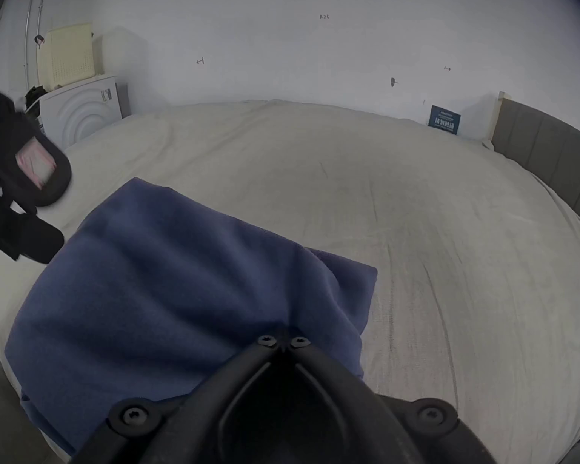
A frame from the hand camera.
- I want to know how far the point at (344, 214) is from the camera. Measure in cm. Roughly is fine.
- 22 centimetres.
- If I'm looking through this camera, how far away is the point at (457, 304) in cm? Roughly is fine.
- 14 centimetres.
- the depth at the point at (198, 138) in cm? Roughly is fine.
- 39 centimetres.
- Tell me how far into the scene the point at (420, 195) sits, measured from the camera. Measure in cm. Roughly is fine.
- 26 centimetres.
